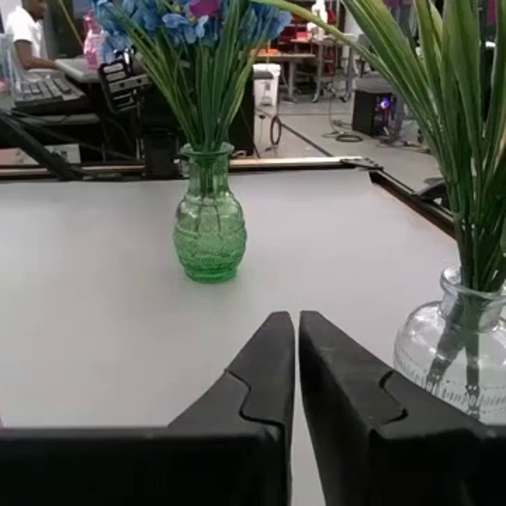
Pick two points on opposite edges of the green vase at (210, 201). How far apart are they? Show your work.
Actual span ≈ 12.3 cm
Edges: (210, 152), (210, 281)
Apparent span = 281 - 152 = 129 px
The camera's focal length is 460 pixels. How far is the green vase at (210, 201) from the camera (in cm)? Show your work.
Distance = focal length · actual span / apparent span = 460 · 12.3 / 129 = 43.9 cm
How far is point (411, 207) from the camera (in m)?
0.669
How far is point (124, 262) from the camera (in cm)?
47.2
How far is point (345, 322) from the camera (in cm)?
39.4
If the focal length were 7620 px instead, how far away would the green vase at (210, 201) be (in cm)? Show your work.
Distance = focal length · actual span / apparent span = 7620 · 12.3 / 129 = 726.6 cm
